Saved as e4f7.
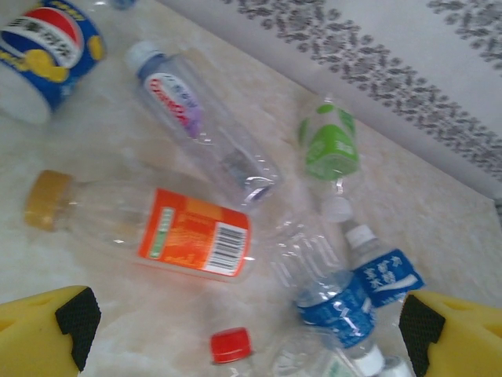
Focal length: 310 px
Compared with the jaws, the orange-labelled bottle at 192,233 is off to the left.
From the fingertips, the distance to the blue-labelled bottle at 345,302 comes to 8 in.
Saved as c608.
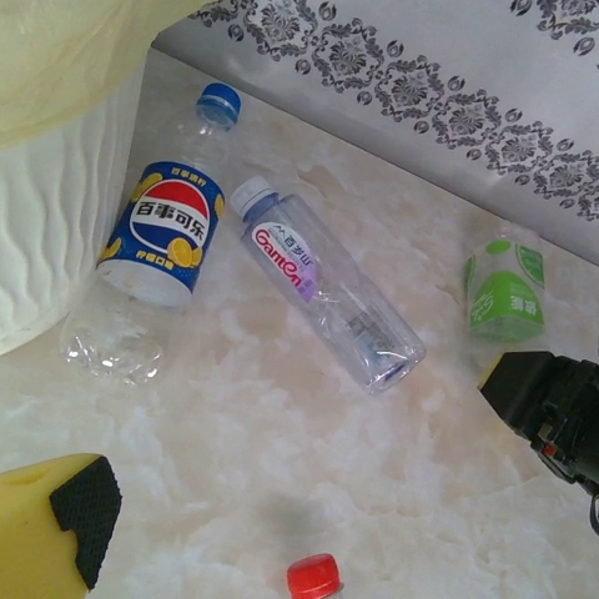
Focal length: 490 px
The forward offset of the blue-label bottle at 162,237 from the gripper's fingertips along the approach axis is 8 in.
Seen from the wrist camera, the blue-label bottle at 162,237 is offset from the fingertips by 5 in left.
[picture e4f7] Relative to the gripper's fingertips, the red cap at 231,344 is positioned 0 in left, 5 in down and 3 in forward.
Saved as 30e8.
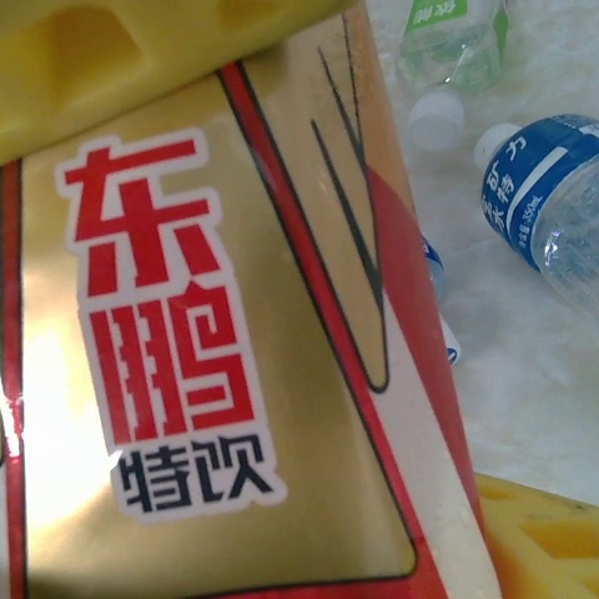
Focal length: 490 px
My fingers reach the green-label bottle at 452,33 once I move 5 in right, 4 in up and 11 in forward.
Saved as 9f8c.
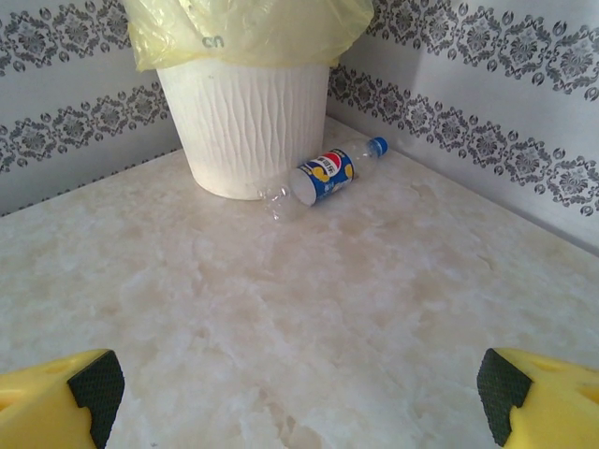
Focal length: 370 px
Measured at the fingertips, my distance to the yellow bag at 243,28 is 15 in.
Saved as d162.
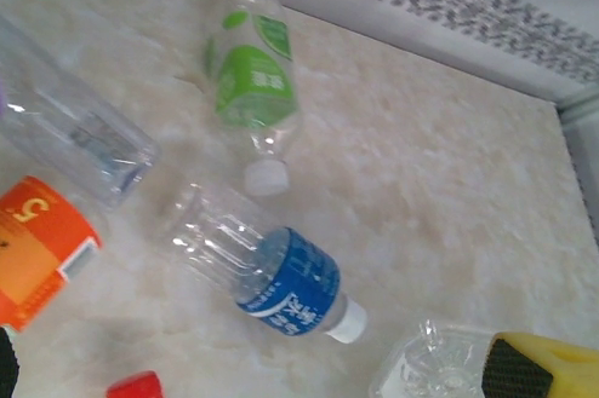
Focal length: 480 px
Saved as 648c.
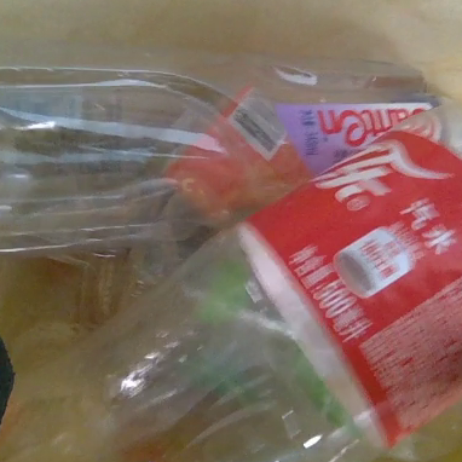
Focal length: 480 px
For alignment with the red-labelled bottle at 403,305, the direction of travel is right.
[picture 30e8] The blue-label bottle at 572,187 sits 7 in from the gripper's fingertips.
